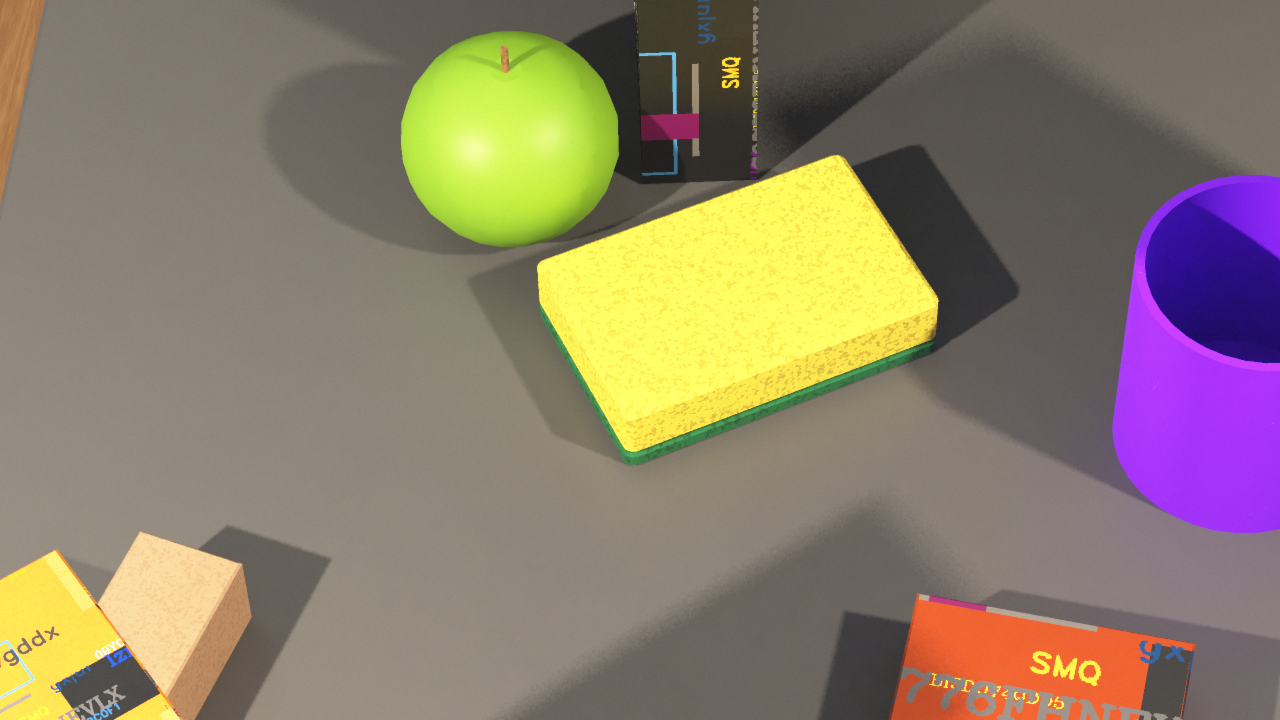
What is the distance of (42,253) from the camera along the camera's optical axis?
4.015 ft

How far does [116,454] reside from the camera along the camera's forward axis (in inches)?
46.11

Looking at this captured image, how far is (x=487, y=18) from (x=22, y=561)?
0.882ft

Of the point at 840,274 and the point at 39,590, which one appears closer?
the point at 39,590

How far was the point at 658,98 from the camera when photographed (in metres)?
1.204

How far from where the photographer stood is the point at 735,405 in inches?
45.80

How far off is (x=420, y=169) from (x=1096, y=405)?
230 millimetres

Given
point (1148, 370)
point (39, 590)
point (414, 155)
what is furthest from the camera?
point (414, 155)

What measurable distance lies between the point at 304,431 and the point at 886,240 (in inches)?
7.74

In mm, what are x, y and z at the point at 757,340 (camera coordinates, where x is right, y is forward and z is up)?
(37, 1162, 6)

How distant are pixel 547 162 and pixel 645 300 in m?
0.054

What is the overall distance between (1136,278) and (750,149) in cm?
17.1

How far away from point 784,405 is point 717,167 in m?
0.099

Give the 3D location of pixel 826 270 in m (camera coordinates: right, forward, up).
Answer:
(0.060, 1.179, 0.029)

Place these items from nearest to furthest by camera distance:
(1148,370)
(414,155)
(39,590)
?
(39,590) → (1148,370) → (414,155)

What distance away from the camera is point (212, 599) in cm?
109.9

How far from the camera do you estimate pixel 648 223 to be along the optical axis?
3.912 feet

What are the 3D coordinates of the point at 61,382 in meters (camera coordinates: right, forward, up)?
(-0.187, 1.190, -0.007)

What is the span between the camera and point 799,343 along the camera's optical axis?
116.1 centimetres

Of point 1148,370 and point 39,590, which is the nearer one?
point 39,590

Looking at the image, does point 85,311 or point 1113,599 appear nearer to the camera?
point 1113,599

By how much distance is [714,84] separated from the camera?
47.23 inches

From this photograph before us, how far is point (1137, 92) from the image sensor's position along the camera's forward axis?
126.0cm
